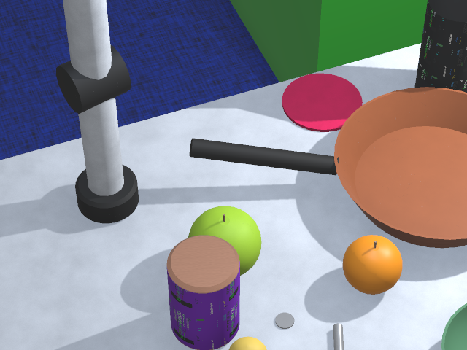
Query: From the camera, how far is the can seen at <204, 292>? In m, please. Answer in JSON.
Result: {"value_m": 1.21}
Query: Pixel <431, 200> — depth? In m, please. Answer in JSON.
Result: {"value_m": 1.42}
Query: Tell which is farther away: the coin seen at <284, 320> or the coaster seen at <320, 101>. Answer in JSON.
Result: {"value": "coaster"}
Query: Which sits in front relative to the camera, pixel <123, 119> or pixel <441, 184>? Answer in JSON.
Result: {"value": "pixel <441, 184>"}
Query: Can you estimate how far the coaster seen at <320, 101> is from the can seen at <204, 292>? In m, please. Answer in JSON.
Result: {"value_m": 0.41}
Query: If I'm looking through this camera, how far away is pixel <114, 200>? In m, please. Answer in JSON.
Result: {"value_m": 1.38}
